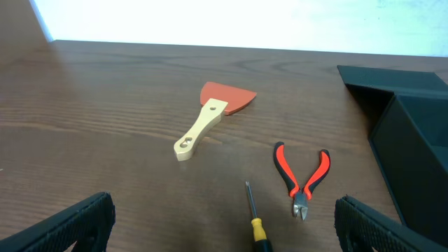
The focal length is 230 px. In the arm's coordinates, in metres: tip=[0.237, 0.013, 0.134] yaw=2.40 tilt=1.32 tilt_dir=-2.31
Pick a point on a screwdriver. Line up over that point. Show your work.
Screwdriver: at (260, 234)
Where the gripper would land: below the picture
Error right in the picture ~ 0.035 m
Error up in the picture ~ 0.049 m
Picture right, in the arm's axes = (cos(yaw), sin(yaw)) = (cos(2.40), sin(2.40)) = (-0.737, 0.675)
Picture up, in the arm's axes = (-sin(yaw), cos(yaw)) = (-0.675, -0.737)
Move = error right * picture right + error up * picture up = 0.035 * (-0.737, 0.675) + 0.049 * (-0.675, -0.737) = (-0.059, -0.012) m
Goal = tip + move = (0.237, 0.013) + (-0.059, -0.012) = (0.178, 0.001) m
Length of the move = sqrt((-0.059)**2 + (-0.012)**2) = 0.060 m
Lined up before moving (within 0.02 m)? 0.060 >= 0.02, so no
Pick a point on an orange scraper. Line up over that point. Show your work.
Orange scraper: at (225, 99)
Where the gripper would land: below the picture
Error right in the picture ~ 0.000 m
Error up in the picture ~ 0.274 m
Picture right, in the arm's axes = (cos(yaw), sin(yaw)) = (cos(2.40), sin(2.40)) = (-0.737, 0.675)
Picture up, in the arm's axes = (-sin(yaw), cos(yaw)) = (-0.675, -0.737)
Move = error right * picture right + error up * picture up = 0.000 * (-0.737, 0.675) + 0.274 * (-0.675, -0.737) = (-0.185, -0.202) m
Goal = tip + move = (0.237, 0.013) + (-0.185, -0.202) = (0.052, -0.189) m
Length of the move = sqrt((-0.185)**2 + (-0.202)**2) = 0.274 m
Lined up before moving (within 0.02 m)? 0.274 >= 0.02, so no
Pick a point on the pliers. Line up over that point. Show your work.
Pliers: at (302, 195)
Where the gripper would land: below the picture
Error right in the picture ~ 0.087 m
Error up in the picture ~ 0.092 m
Picture right, in the arm's axes = (cos(yaw), sin(yaw)) = (cos(2.40), sin(2.40)) = (-0.737, 0.675)
Picture up, in the arm's axes = (-sin(yaw), cos(yaw)) = (-0.675, -0.737)
Move = error right * picture right + error up * picture up = 0.087 * (-0.737, 0.675) + 0.092 * (-0.675, -0.737) = (-0.126, -0.009) m
Goal = tip + move = (0.237, 0.013) + (-0.126, -0.009) = (0.111, 0.004) m
Length of the move = sqrt((-0.126)**2 + (-0.009)**2) = 0.126 m
Lined up before moving (within 0.02 m)? 0.126 >= 0.02, so no
